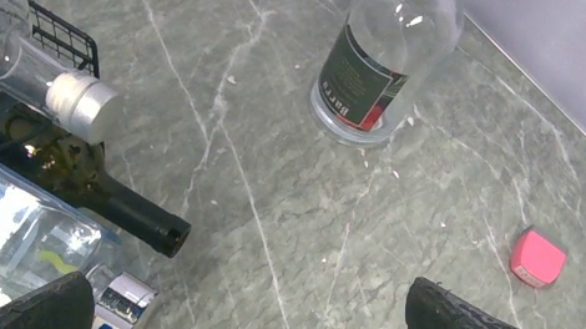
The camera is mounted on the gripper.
In this picture, the bottle at <400, 31> is positioned, with respect to the small pink block at <536, 264>, to the left.
The vertical direction in the picture that takes the small pink block at <536, 264> to the dark label at <360, 86> is up.
Sliding the dark label at <360, 86> over to the bottle at <400, 31> would move it in the image in this vertical direction: up.
In this photo, the way the small pink block at <536, 264> must go, left or right, to reach the dark label at <360, 86> is left.
